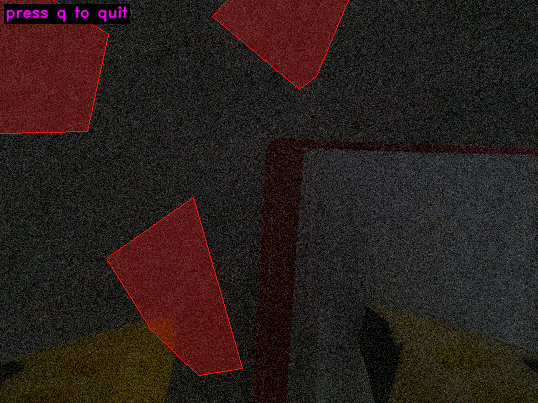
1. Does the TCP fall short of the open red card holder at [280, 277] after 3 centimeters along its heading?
No.
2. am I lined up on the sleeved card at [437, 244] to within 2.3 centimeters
No.
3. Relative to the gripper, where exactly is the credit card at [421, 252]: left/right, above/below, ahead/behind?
4 centimeters right, 2 centimeters up, 1 centimeter forward.
